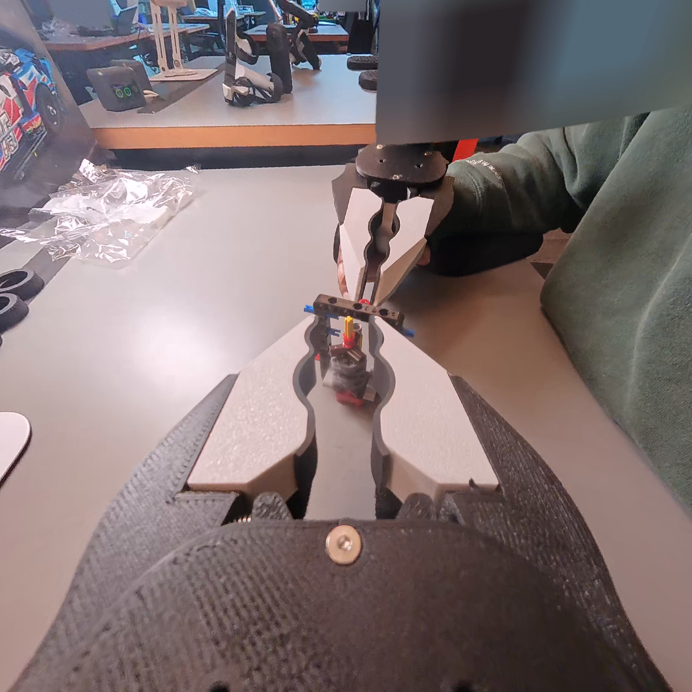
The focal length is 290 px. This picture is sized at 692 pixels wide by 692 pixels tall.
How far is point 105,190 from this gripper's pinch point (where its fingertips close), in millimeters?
481

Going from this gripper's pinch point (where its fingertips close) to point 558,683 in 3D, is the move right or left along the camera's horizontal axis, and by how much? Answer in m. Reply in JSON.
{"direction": "right", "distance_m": 0.027}

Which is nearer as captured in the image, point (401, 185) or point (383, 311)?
point (383, 311)

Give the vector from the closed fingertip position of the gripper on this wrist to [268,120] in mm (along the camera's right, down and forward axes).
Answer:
(-145, -405, 388)

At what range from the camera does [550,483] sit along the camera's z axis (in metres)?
0.064

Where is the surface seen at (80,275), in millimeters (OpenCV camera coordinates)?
(-311, -83, 340)

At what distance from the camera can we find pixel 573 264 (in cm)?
26.9

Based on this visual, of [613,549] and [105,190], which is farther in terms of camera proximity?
[105,190]

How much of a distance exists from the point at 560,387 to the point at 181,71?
128.8cm

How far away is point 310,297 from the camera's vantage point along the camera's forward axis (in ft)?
1.031

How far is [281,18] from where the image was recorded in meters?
2.962

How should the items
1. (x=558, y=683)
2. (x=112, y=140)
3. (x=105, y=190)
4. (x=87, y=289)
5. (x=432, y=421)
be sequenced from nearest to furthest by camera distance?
(x=558, y=683)
(x=432, y=421)
(x=87, y=289)
(x=105, y=190)
(x=112, y=140)

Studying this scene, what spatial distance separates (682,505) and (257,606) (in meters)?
0.275

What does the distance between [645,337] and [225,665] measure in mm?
279

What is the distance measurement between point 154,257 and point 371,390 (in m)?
0.333

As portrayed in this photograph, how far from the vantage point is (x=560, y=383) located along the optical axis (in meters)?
0.243

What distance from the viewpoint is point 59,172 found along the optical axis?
43.0 cm

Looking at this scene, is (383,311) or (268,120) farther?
(268,120)

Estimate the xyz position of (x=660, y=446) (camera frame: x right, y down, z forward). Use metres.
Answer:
(0.208, 0.067, 0.192)

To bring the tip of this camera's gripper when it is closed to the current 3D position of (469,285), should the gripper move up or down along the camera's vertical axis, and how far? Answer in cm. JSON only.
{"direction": "up", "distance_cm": 5.3}

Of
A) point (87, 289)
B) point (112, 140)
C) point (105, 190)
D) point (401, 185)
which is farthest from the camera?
point (112, 140)

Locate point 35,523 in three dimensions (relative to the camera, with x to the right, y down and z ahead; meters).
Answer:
(-0.190, 0.108, 0.177)

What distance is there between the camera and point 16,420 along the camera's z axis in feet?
0.714

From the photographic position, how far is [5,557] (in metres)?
0.167

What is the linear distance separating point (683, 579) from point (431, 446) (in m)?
0.215

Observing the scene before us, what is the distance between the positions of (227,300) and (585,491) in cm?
34.1

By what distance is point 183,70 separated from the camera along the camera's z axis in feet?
2.982
